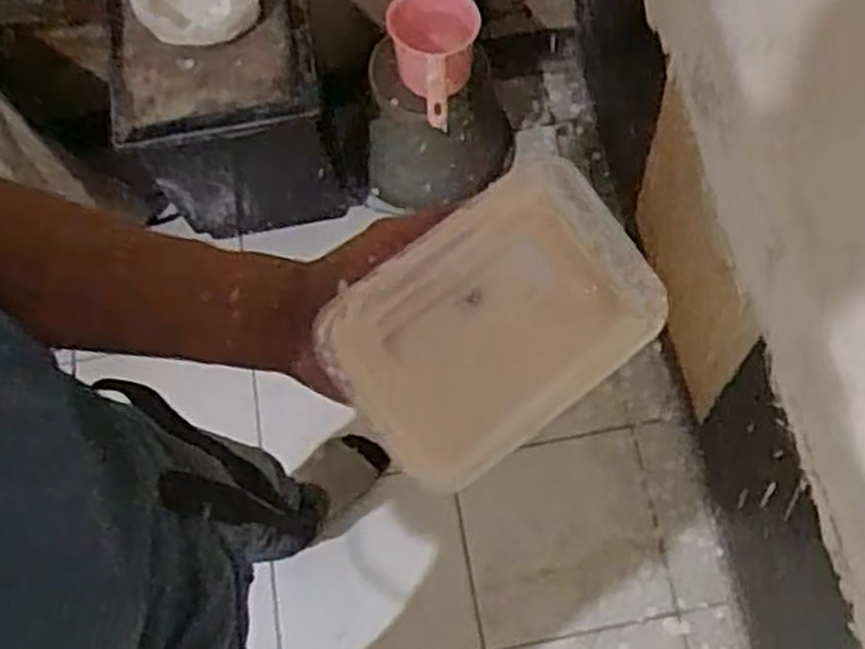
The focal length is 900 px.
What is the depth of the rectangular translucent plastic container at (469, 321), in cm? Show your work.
Opposite edges: (361, 422), (621, 227)
Physical size ≈ 17.6 cm
Size in the image = √((621 − 361)² + (422 − 227)²) = 325 px
Depth = focal length × physical size / size in the image = 900 × 17.6 / 325 = 48.7 cm
